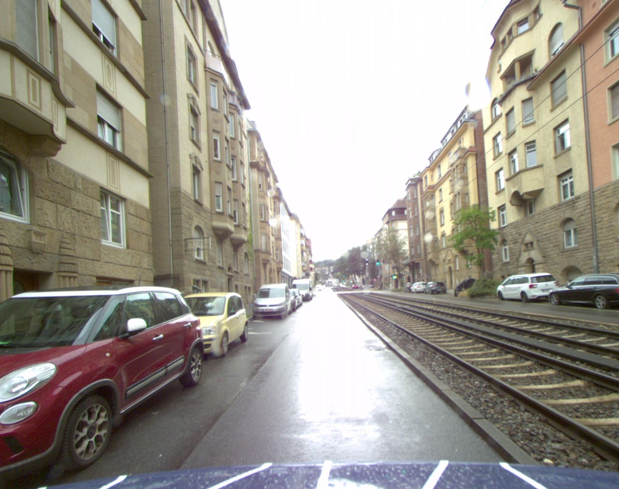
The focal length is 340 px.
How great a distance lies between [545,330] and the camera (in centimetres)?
1011

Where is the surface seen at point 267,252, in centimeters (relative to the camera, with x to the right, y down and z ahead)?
(-447, 111, 3768)

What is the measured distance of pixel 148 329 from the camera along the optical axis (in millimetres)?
4480

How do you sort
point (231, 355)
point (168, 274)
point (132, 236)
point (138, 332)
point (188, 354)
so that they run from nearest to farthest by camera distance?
1. point (138, 332)
2. point (188, 354)
3. point (231, 355)
4. point (132, 236)
5. point (168, 274)

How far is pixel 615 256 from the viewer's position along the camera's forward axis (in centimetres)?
1838

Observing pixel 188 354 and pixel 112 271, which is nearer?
pixel 188 354

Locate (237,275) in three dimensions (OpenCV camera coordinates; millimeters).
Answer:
(-5343, 2412, 25937)

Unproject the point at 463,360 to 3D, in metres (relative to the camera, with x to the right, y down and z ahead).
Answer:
(3.41, 2.57, 7.13)

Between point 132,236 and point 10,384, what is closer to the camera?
point 10,384

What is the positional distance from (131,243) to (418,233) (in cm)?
5254

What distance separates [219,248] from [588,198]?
23.3 m

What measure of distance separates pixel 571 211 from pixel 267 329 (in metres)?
21.4

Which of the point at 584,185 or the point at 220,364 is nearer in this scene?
the point at 220,364

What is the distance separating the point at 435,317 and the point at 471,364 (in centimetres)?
783

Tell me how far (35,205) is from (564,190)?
92.0 feet

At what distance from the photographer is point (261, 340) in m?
11.1

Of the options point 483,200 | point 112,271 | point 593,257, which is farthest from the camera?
point 483,200

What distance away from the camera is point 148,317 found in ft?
14.9

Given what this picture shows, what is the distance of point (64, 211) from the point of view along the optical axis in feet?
31.4

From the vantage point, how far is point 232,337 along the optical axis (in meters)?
8.62

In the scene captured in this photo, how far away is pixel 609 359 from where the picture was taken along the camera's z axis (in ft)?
19.6

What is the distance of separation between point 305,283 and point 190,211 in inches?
848

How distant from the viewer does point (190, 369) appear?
17.9ft
